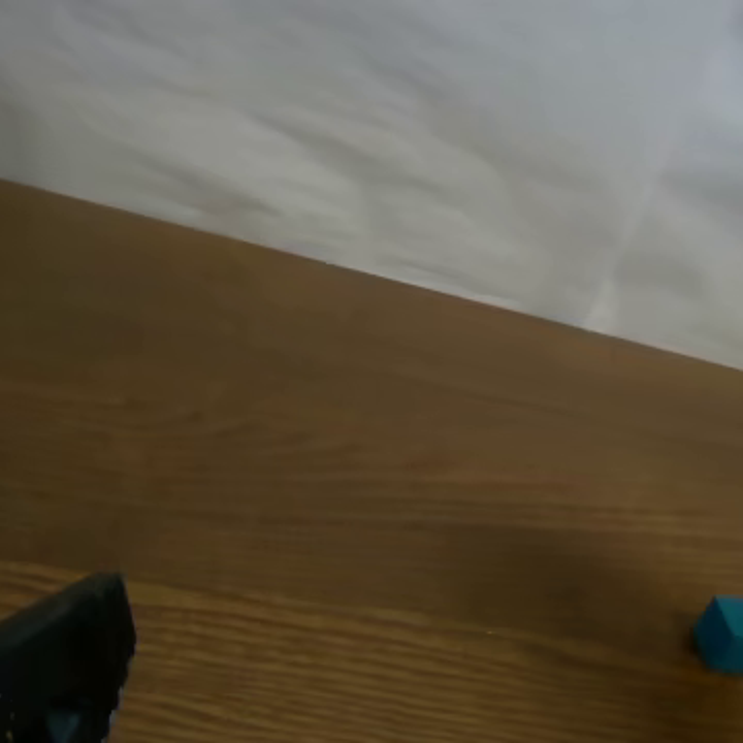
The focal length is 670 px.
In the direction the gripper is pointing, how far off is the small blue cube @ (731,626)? About 18.1 centimetres
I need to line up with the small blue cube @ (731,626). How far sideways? 13.4 centimetres to the right
